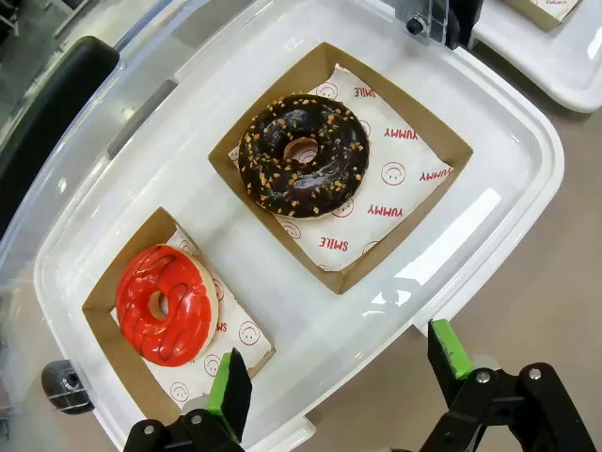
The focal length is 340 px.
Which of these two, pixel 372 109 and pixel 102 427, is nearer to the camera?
pixel 372 109

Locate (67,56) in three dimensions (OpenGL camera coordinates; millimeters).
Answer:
(-61, 46, -66)

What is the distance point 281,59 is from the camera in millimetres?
270

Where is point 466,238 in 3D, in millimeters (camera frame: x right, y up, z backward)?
(117, -6, -220)

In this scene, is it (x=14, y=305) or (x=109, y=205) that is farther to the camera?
(x=14, y=305)

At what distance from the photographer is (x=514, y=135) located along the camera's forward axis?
0.691ft

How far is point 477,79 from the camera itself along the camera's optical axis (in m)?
0.215

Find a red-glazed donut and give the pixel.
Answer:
(166, 303)

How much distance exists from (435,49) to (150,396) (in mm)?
368

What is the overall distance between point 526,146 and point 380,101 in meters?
0.116

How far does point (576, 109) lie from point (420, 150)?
14.4 centimetres

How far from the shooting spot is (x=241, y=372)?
0.406 ft

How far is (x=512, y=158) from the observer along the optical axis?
0.214 meters

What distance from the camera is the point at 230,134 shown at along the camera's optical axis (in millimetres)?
244

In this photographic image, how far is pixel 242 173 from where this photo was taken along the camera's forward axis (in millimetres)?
232

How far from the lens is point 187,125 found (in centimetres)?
28.8

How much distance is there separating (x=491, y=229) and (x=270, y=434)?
0.215m

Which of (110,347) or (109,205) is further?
(109,205)
